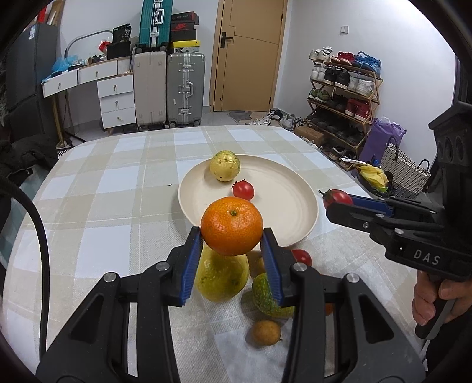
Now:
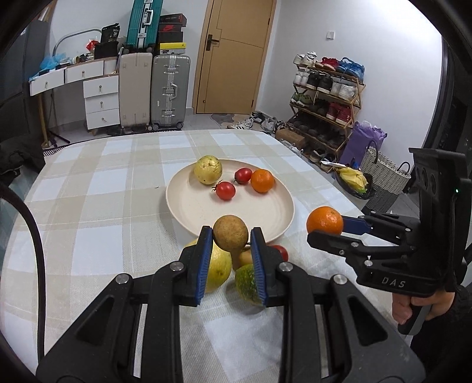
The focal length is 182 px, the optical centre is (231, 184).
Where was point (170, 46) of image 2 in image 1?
[183, 45]
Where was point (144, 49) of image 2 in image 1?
[158, 48]
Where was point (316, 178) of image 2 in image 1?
[338, 176]
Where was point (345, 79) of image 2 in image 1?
[362, 74]
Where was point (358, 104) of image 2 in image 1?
[377, 99]
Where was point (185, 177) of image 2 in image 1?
[200, 174]
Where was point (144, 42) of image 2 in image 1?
[156, 41]
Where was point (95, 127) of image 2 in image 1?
[111, 126]
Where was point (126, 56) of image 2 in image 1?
[140, 55]
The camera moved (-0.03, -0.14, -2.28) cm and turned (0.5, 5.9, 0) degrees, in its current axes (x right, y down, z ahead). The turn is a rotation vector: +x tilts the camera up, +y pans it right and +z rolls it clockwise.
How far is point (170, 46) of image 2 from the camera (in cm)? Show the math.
Match in image 1: (183, 45)
Lens distortion: too large to triangulate
Depth ≈ 126.1 cm
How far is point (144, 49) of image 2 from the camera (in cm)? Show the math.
Match in image 1: (158, 48)
Lens distortion: too large to triangulate
Depth ≈ 114.2 cm
